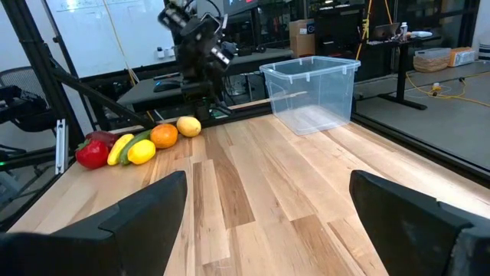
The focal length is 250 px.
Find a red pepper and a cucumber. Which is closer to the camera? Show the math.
Red pepper: at (93, 150), depth: about 58.2 cm
Cucumber: at (143, 135), depth: about 64.4 cm
Compare the depths: 58.2 < 64.4
Closer to the camera: red pepper
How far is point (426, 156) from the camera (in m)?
0.434
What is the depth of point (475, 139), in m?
2.077
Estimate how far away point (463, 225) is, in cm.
6.1
